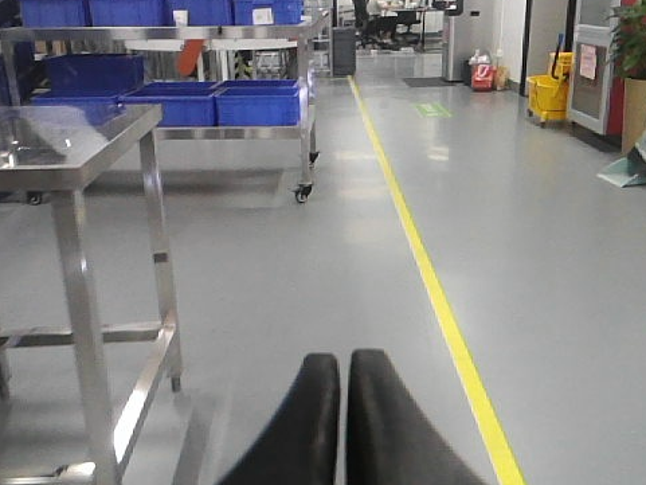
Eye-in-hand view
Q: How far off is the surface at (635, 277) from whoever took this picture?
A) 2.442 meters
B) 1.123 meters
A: A
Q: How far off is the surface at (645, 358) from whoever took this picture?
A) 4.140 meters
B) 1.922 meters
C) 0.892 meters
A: B
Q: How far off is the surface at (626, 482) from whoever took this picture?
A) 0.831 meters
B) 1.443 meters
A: B
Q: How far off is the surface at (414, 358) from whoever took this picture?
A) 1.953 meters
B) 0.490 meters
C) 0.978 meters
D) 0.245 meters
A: A
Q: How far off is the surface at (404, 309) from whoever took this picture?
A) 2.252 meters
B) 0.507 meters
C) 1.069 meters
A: A
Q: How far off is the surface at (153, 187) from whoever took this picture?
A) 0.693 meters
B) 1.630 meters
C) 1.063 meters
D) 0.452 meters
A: B
